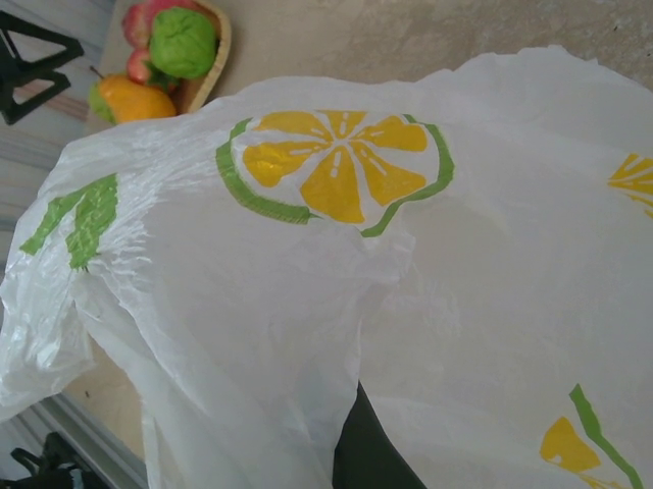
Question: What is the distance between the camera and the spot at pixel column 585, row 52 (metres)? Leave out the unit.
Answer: 0.254

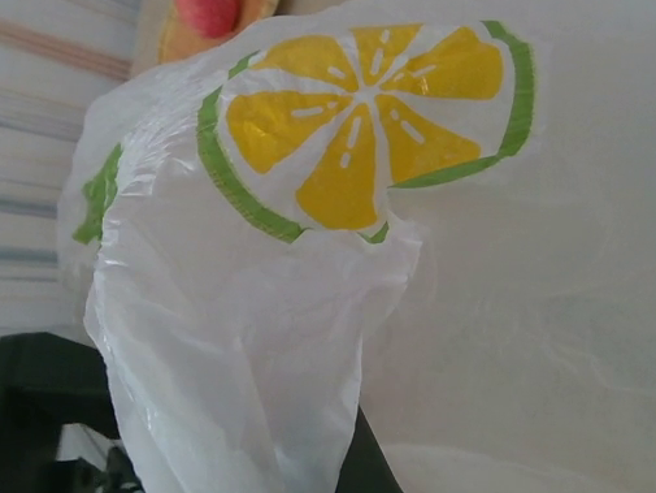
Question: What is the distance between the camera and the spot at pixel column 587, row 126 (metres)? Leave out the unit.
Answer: 0.241

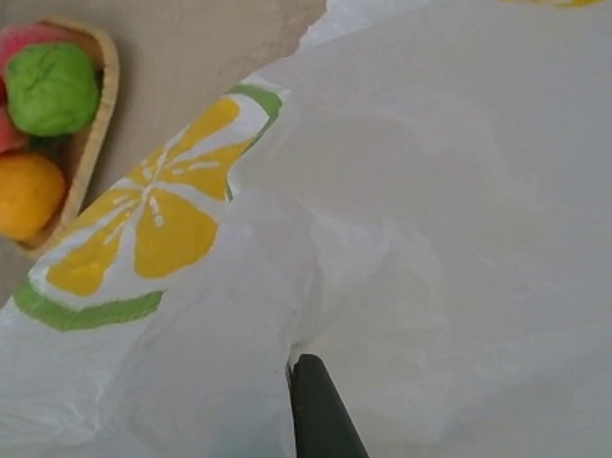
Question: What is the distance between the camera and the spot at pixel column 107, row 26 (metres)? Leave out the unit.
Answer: 0.496

